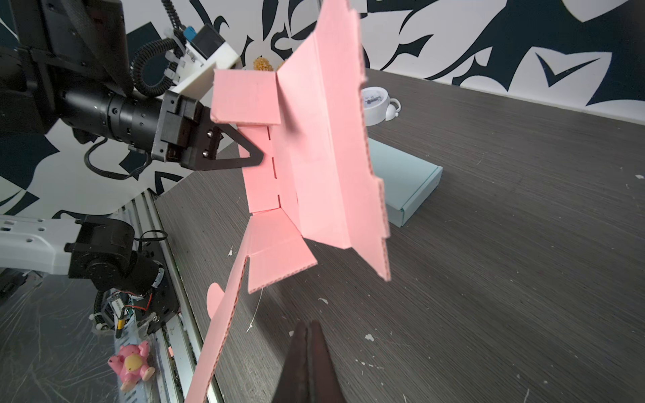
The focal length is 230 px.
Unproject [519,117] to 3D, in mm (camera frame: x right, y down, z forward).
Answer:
(396, -150, 420)

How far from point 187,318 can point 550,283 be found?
1.683 feet

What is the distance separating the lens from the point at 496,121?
1.416 ft

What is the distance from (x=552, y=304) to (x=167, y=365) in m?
0.515

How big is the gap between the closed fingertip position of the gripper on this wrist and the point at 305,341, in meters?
0.016

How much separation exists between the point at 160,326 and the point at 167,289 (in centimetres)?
5.9

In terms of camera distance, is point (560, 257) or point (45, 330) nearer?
point (560, 257)

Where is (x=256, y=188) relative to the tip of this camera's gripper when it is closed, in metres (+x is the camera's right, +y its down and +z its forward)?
(-0.064, -0.068, 0.191)

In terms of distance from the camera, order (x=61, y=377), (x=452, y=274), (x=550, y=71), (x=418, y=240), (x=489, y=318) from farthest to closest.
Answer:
(x=550, y=71)
(x=61, y=377)
(x=418, y=240)
(x=452, y=274)
(x=489, y=318)

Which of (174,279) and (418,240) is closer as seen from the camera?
(418,240)

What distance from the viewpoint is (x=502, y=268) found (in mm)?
290

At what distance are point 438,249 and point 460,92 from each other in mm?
383

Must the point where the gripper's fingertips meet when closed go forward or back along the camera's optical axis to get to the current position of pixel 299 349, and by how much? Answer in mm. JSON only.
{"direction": "back", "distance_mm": 19}

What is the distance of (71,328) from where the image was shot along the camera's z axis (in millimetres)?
435

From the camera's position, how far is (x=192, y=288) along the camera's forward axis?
1.355 feet

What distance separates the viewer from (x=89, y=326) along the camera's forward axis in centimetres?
42.5

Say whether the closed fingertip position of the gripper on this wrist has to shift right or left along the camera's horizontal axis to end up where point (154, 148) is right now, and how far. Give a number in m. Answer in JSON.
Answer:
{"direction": "left", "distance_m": 0.149}

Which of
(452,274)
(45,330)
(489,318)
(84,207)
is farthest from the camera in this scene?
(84,207)

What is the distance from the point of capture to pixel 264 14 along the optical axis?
638 millimetres

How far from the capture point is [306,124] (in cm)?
12.4

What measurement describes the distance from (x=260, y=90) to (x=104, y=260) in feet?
1.218

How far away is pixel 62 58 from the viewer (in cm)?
19.9

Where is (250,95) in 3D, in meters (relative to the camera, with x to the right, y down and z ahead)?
(-0.034, -0.059, 0.132)

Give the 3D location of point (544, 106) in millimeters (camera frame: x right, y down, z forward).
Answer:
(440, -169, 419)

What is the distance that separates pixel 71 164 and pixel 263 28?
0.592m

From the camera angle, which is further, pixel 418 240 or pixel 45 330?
pixel 45 330

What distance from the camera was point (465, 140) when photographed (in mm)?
427
